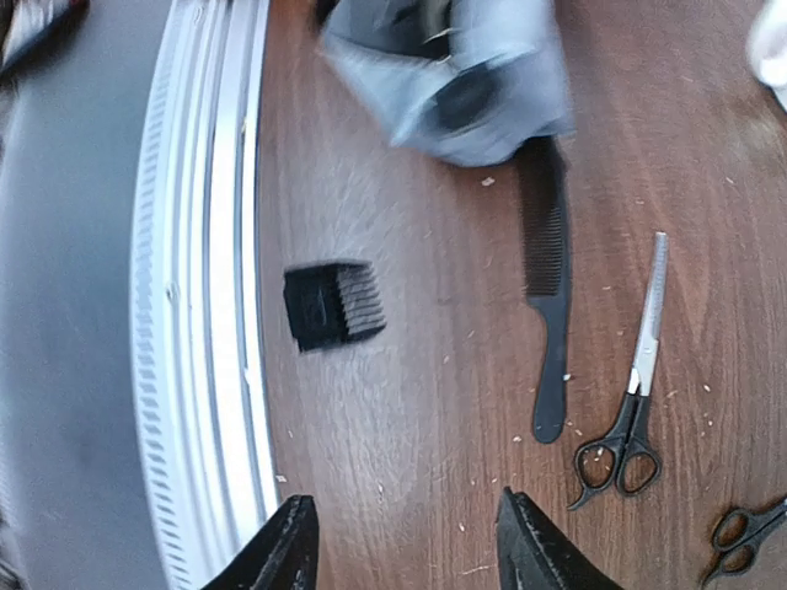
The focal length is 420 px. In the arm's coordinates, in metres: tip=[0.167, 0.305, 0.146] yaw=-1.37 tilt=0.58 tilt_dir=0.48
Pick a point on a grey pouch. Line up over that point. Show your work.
Grey pouch: at (460, 79)
Going straight down, the gripper lands at: (450, 421)
Gap right in the picture ≈ 0.018 m
Gap up in the picture ≈ 0.141 m
Picture right, in the arm's axes = (cos(yaw), sin(yaw)) = (cos(-1.37), sin(-1.37)) = (0.199, -0.980)
Picture up, in the arm's axes = (-sin(yaw), cos(yaw)) = (0.980, 0.199)
Move = gap right · picture right + gap up · picture up = 0.018 · (0.199, -0.980) + 0.141 · (0.980, 0.199) = (0.142, 0.010) m
Target = tip + move = (0.167, 0.305) + (0.142, 0.010) = (0.309, 0.315) m
Length of the move = √(0.142² + 0.010²) = 0.142 m
Lined up before the move (within 0.02 m)? 0.142 ≥ 0.02, so no
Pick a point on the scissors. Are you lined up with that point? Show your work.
Scissors: at (627, 443)
Going straight down, the gripper lands at: (450, 421)
Gap right in the picture ≈ 0.101 m
Gap up in the picture ≈ -0.016 m
Picture right, in the arm's axes = (cos(yaw), sin(yaw)) = (cos(-1.37), sin(-1.37)) = (0.199, -0.980)
Picture up, in the arm's axes = (-sin(yaw), cos(yaw)) = (0.980, 0.199)
Move = gap right · picture right + gap up · picture up = 0.101 · (0.199, -0.980) + (-0.016) · (0.980, 0.199) = (0.004, -0.102) m
Target = tip + move = (0.167, 0.305) + (0.004, -0.102) = (0.171, 0.203) m
Length of the move = √(0.004² + (-0.102)²) = 0.102 m
Lined up (within 0.02 m)? 0.102 ≥ 0.02, so no
